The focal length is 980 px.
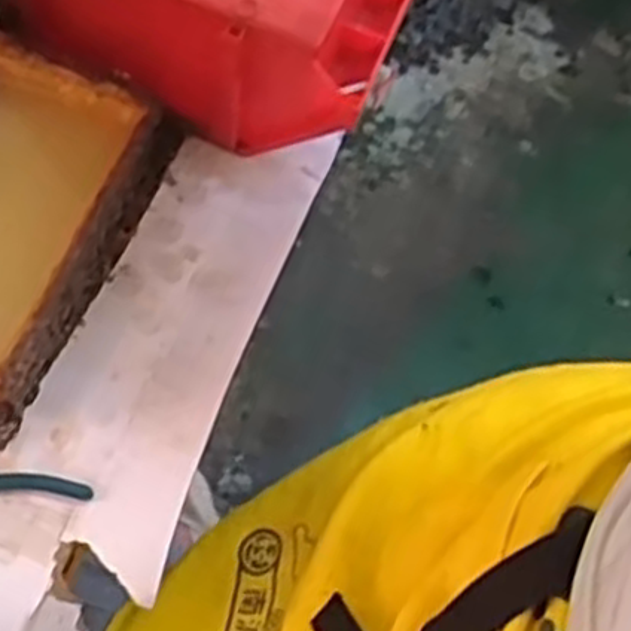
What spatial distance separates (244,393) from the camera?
143.8 cm

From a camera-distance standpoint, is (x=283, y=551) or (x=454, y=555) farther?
(x=283, y=551)

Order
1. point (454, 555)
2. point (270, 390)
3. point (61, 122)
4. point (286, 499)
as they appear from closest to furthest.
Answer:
point (454, 555), point (61, 122), point (286, 499), point (270, 390)

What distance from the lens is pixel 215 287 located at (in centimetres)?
58.7

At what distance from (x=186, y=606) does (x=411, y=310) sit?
1032 mm

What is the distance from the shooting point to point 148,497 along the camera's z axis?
521 mm

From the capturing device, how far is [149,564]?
510 mm

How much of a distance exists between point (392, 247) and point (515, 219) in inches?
9.10

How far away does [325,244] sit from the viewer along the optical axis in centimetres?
156.1

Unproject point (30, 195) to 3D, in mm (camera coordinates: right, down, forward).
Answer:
(-172, -72, 578)

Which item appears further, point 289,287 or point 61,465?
point 289,287

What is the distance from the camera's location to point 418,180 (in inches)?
65.80

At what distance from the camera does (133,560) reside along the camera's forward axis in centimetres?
50.9

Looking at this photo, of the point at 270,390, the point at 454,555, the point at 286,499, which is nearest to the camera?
the point at 454,555

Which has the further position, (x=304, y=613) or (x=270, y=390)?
(x=270, y=390)

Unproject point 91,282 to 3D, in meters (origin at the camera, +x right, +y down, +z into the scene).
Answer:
(-0.134, -0.020, 0.577)

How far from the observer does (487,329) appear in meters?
1.581

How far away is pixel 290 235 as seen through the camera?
59.7 cm

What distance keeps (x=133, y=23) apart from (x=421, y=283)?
1.069 m

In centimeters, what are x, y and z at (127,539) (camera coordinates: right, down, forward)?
(-10.0, 11.9, 51.3)

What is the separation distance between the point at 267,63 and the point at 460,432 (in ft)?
0.773

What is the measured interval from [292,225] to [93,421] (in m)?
0.168

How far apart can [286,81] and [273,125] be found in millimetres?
45
